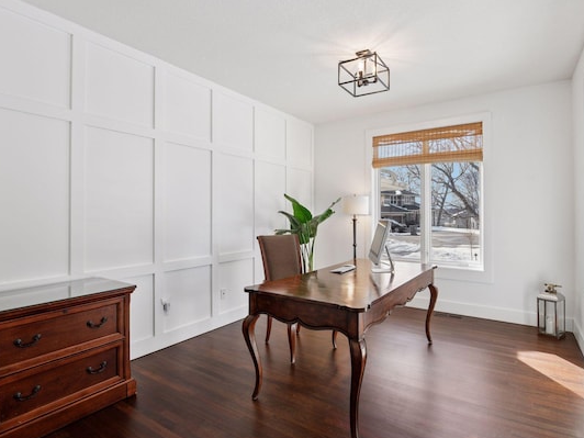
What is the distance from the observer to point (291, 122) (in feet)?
15.7

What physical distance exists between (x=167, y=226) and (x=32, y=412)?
1.64 metres

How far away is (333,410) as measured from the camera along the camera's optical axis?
2081 millimetres

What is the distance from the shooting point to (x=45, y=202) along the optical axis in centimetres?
244

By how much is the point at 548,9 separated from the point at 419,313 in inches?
126

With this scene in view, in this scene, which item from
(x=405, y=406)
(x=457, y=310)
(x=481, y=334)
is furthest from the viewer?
(x=457, y=310)

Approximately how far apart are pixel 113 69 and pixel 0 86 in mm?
786

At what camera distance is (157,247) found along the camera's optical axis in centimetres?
312

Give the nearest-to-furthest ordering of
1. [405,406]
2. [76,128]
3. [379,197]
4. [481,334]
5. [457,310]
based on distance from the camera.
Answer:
[405,406]
[76,128]
[481,334]
[457,310]
[379,197]

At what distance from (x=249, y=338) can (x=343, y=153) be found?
339 cm

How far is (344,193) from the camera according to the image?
4.93m

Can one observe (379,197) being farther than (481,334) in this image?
Yes

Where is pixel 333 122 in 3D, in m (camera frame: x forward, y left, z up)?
(5.02, -0.63, 1.45)

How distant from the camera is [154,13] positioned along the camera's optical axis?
242 cm

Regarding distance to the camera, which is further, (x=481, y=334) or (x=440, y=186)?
(x=440, y=186)

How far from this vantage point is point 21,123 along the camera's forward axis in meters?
2.33

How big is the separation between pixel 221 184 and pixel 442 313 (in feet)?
9.95

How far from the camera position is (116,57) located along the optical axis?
283cm

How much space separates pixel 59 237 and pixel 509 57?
13.0 ft

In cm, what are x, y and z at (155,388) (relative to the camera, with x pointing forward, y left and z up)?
(244, 95, -118)

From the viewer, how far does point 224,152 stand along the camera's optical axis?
376 cm

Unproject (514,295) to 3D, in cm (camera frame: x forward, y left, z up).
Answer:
(365, -249, -86)
